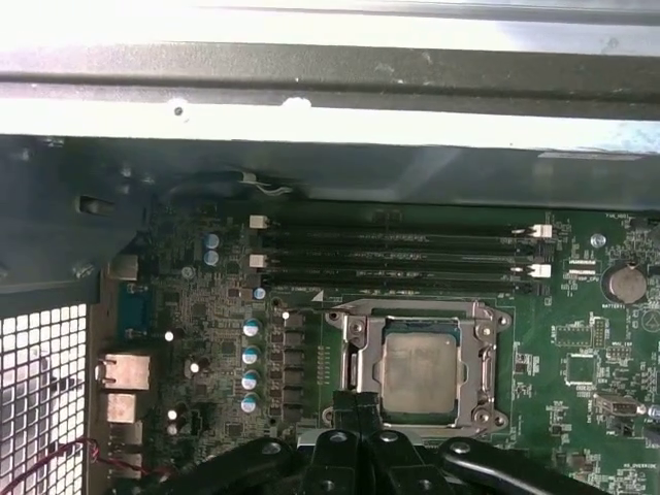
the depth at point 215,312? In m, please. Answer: 0.227 m
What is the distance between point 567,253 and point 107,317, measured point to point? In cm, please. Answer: 24.8 cm
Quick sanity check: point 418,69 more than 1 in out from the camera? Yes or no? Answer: Yes
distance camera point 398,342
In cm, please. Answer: 21.9 cm
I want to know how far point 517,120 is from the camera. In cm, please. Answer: 7.8 cm
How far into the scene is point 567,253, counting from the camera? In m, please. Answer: 0.227 m
